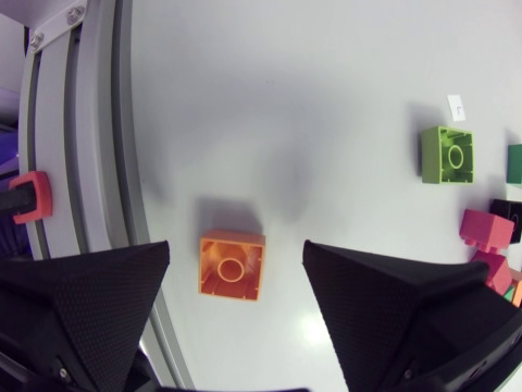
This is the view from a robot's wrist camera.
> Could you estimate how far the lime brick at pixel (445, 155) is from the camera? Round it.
0.11 meters
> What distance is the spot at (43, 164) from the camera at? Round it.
0.10 meters
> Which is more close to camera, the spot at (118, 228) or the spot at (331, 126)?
the spot at (118, 228)
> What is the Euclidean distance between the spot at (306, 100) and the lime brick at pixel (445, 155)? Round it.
0.09 meters
